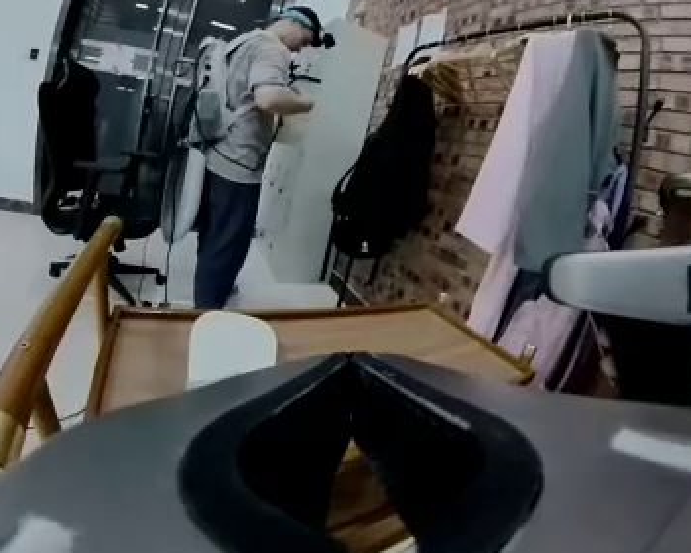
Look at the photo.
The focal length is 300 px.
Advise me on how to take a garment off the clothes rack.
Hold the hanger near its hook and lift it gently off the rail so the fabric doesn't snag.

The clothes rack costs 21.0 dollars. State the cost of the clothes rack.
The clothes rack costs 21.0 dollars.

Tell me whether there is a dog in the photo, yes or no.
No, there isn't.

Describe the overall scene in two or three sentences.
A person in a grey shirt, dark trousers and a cap stands with a backpack on in an indoor room. Nearby are a black office chair, a brick wall and a rack with clothes hanging on it. In the foreground, dark gripper jaws sit in front of a wooden surface with a white object on it.

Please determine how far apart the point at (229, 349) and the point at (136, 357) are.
about 12.4 cm

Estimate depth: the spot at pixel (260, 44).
about 91.7 cm

